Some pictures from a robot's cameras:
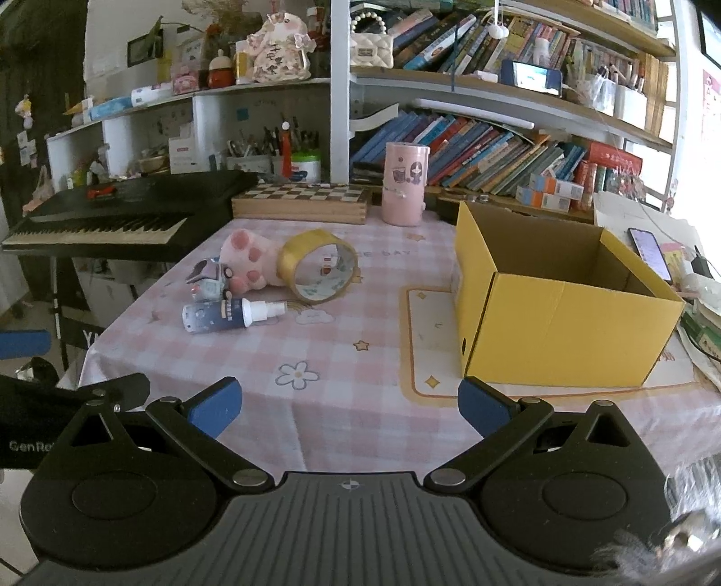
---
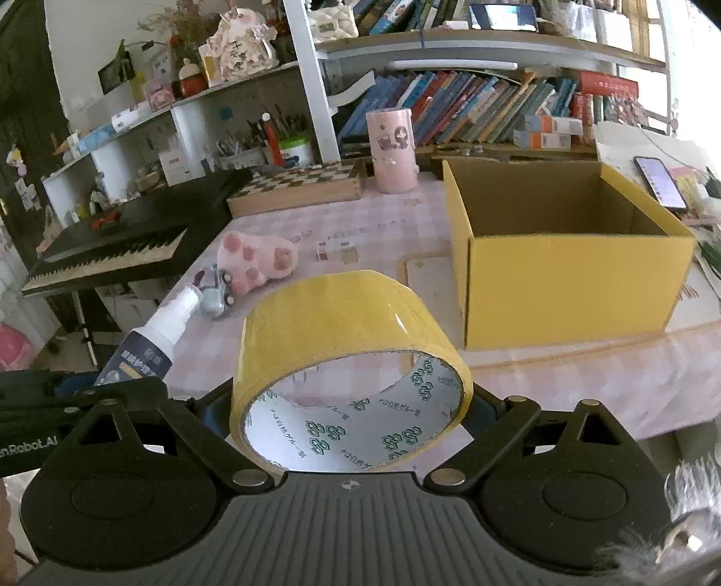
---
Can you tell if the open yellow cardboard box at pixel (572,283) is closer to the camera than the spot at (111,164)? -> yes
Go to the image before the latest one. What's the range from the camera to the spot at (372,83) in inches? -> 29.1
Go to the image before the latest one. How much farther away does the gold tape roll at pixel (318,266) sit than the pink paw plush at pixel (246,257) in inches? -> 3.3
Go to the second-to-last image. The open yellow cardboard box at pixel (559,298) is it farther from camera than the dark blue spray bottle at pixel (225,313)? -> no
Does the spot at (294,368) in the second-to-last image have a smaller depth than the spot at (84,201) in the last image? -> yes
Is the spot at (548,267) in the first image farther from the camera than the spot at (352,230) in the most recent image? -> no
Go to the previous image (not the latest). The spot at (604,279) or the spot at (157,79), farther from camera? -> spot at (157,79)
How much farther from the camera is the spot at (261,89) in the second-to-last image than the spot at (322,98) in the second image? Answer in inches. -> 7.3
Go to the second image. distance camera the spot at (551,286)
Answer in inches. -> 9.3
